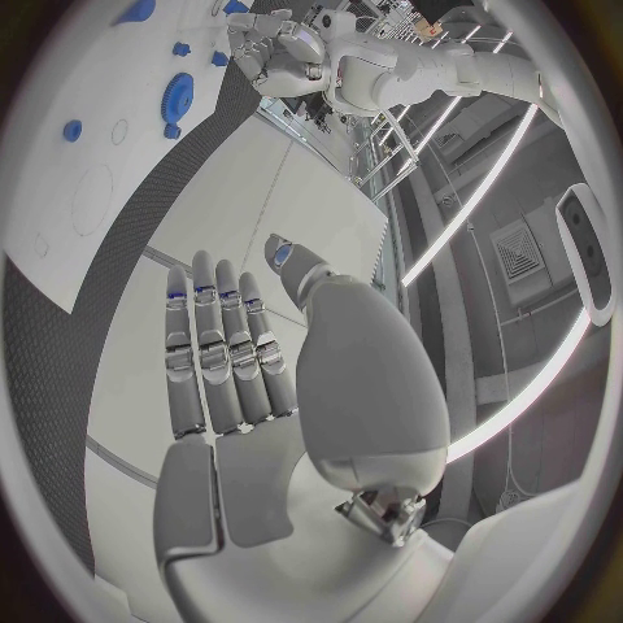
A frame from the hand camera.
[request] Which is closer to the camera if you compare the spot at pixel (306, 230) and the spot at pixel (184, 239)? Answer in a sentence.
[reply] Of the spot at pixel (306, 230) and the spot at pixel (184, 239), nearest the camera position is the spot at pixel (184, 239).
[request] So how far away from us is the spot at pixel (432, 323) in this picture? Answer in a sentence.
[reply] The spot at pixel (432, 323) lies at roughly 76.6 inches from the camera.
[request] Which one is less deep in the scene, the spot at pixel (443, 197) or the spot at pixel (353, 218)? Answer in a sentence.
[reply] Of the spot at pixel (443, 197) and the spot at pixel (353, 218), the one in front from the camera's view is the spot at pixel (353, 218).
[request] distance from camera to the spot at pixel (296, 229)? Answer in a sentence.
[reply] As far as I can tell, the spot at pixel (296, 229) is 39.7 inches from the camera.
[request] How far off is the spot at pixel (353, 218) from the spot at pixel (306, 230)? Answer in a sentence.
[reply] Taking depth into account, the spot at pixel (306, 230) and the spot at pixel (353, 218) are 13.7 inches apart.
